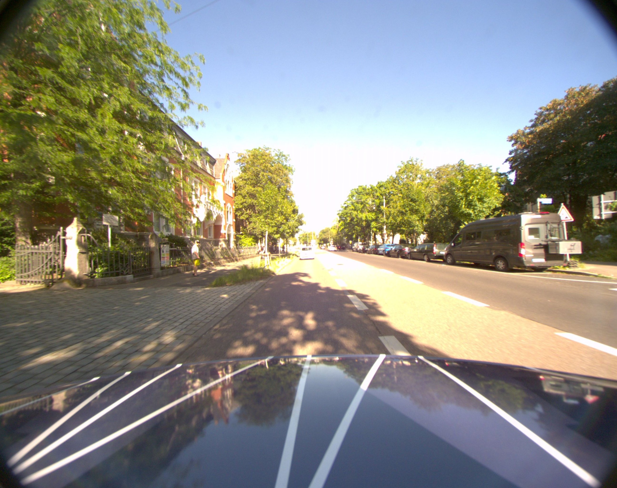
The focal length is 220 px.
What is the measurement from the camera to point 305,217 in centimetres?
2772

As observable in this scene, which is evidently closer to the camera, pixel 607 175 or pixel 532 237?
pixel 532 237

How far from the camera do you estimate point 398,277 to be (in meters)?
9.28

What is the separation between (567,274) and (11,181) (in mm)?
23032

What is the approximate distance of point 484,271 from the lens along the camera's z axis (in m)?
10.6

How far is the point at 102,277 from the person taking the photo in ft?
25.5

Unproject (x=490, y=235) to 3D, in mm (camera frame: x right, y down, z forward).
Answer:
(9114, -540, 10950)

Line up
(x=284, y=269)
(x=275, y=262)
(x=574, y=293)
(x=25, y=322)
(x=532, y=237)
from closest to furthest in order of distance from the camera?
(x=25, y=322)
(x=574, y=293)
(x=532, y=237)
(x=284, y=269)
(x=275, y=262)

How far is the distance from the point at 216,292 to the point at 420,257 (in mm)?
18791

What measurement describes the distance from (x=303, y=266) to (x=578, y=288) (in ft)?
44.0

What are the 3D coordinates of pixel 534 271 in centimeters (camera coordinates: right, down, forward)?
(1057, 116, 1018)

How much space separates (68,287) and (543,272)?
1855 centimetres

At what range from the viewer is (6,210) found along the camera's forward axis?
29.0 feet

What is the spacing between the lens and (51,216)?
1032 centimetres

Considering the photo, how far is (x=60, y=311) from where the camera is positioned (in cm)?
537

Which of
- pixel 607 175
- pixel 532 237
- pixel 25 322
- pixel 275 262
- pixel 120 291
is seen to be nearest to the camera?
pixel 25 322

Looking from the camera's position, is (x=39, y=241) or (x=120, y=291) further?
(x=39, y=241)

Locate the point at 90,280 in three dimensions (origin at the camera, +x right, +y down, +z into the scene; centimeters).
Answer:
(-800, 123, 790)

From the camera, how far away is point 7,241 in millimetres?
8743

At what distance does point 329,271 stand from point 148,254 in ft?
27.9

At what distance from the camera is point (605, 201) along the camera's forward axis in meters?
11.4

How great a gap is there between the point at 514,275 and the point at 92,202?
1853 centimetres

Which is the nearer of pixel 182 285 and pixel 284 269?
pixel 182 285
